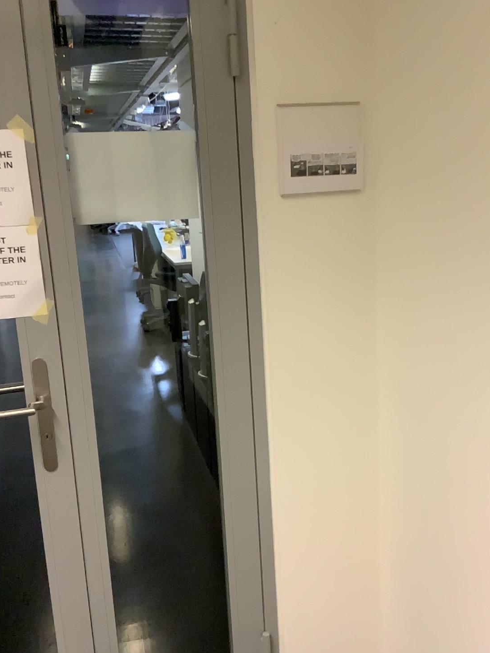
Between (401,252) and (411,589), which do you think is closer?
(401,252)

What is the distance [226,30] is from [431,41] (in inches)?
18.9

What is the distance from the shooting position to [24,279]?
1670mm

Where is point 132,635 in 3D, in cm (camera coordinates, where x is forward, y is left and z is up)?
(245, 38, -104)

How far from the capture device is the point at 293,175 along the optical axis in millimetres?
1748

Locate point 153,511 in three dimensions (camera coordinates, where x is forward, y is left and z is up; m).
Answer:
(3.34, 0.42, -0.85)

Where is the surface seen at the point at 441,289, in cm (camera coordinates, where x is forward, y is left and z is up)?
(152, -42, 8)

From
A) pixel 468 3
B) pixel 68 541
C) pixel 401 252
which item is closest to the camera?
pixel 468 3

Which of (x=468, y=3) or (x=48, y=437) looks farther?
(x=48, y=437)

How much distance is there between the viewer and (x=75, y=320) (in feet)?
5.68

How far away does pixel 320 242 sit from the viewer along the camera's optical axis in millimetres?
1800

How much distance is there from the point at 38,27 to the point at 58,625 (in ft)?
4.71

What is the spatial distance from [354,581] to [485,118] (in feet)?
4.36

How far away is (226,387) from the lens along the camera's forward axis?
1.85m

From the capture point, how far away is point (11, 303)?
1690 mm

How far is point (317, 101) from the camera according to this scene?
1.73 m

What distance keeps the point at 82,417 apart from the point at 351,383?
691mm

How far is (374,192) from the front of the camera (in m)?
1.80

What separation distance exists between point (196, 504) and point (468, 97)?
2.54 metres

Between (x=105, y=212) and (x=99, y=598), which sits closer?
(x=105, y=212)

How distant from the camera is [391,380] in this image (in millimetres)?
1864

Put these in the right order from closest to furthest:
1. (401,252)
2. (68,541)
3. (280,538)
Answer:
(401,252) → (68,541) → (280,538)

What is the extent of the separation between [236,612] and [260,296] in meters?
0.88
